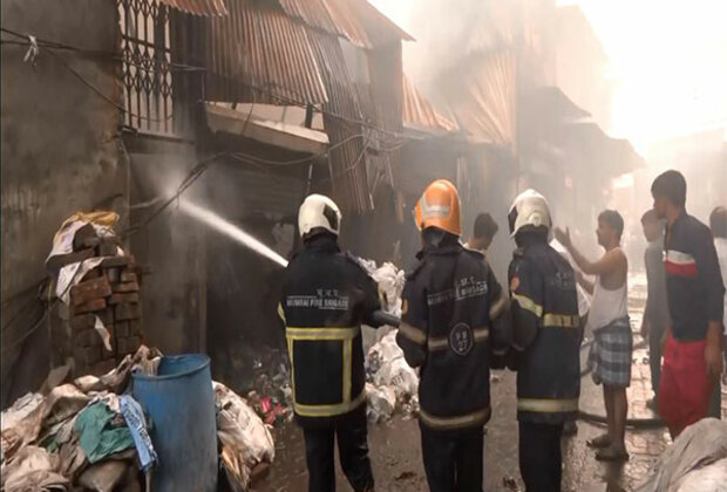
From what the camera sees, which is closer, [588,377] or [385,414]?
[385,414]

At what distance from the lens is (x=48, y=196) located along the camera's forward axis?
4488 millimetres

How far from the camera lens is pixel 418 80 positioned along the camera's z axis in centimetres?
1542

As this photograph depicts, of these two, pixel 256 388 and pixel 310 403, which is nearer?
pixel 310 403

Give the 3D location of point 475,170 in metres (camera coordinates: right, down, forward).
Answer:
(2.82, -1.90, 14.16)

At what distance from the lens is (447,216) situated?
10.8 ft

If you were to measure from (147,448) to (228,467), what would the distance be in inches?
33.1

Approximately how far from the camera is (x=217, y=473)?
13.5ft

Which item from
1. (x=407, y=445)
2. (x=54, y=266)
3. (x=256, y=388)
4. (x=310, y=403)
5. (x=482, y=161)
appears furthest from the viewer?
(x=482, y=161)

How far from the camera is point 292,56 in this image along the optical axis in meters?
7.34

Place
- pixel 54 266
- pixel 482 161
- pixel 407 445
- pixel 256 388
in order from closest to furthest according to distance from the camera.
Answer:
1. pixel 54 266
2. pixel 407 445
3. pixel 256 388
4. pixel 482 161

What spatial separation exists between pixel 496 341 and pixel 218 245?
4547 millimetres

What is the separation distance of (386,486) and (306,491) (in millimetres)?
658

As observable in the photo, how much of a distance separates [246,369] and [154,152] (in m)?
2.97

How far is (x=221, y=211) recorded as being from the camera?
6785 millimetres

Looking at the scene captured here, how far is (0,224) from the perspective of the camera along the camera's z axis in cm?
401

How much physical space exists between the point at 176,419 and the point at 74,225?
5.86 feet

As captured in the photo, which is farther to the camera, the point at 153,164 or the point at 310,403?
the point at 153,164

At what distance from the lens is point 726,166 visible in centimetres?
2411

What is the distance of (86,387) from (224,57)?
3889mm

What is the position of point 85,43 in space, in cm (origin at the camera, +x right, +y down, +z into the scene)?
(-238, -173, 480)

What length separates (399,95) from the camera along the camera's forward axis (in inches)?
428

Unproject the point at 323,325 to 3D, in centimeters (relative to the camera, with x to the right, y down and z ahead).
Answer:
(-25, 49, 351)
